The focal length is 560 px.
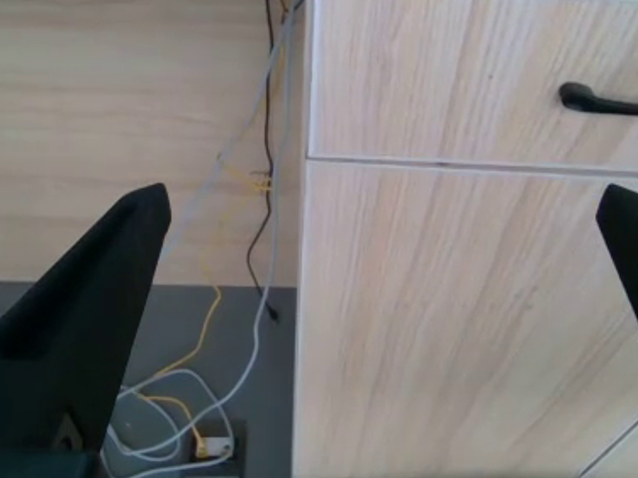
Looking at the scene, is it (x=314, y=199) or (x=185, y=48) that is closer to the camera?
(x=314, y=199)

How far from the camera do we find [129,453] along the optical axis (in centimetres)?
107.5

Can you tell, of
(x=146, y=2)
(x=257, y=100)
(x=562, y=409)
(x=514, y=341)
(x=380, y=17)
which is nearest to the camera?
(x=380, y=17)

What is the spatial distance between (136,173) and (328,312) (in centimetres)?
66.3

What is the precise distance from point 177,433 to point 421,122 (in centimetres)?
91.4

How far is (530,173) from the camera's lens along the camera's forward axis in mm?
391

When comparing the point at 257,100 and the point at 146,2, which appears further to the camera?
the point at 257,100

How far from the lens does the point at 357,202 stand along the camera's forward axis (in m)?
0.413

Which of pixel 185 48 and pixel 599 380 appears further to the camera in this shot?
pixel 185 48

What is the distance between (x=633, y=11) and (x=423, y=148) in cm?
14.1

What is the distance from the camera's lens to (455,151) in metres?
0.376

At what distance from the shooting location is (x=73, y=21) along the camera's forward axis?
85.2 cm

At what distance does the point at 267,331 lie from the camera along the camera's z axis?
122.2cm

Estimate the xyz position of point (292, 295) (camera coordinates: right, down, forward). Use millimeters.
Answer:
(-52, 130, 1281)

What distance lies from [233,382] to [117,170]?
1.517 ft

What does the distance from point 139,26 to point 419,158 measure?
0.629 meters

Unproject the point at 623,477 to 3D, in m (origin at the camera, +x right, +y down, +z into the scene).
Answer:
(0.454, 0.354, 0.837)

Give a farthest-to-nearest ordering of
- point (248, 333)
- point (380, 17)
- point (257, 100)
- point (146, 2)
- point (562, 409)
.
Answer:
point (248, 333), point (257, 100), point (146, 2), point (562, 409), point (380, 17)

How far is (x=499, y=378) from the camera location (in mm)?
616

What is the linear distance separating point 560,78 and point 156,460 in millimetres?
989

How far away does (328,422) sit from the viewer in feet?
2.309

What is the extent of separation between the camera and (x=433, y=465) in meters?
0.806

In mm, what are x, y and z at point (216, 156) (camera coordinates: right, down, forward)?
(-176, -142, 1024)
